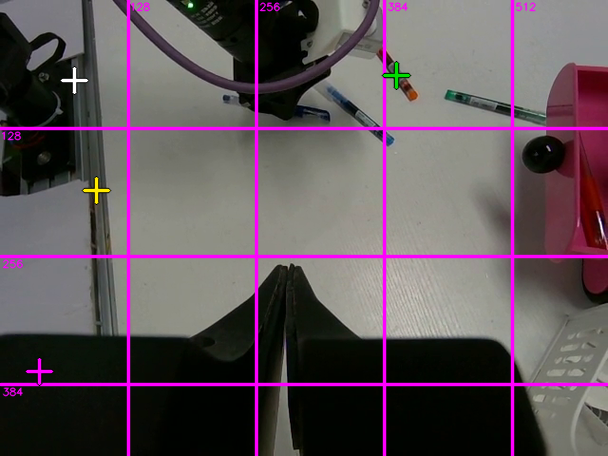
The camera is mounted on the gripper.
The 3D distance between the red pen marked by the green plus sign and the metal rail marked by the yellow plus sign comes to 40.6 cm.
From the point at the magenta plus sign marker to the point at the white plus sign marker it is 65.6 cm.
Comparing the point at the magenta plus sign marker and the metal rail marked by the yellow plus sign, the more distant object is the metal rail marked by the yellow plus sign.
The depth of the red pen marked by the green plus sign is 46.3 cm.
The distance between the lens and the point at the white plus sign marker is 55.0 cm.
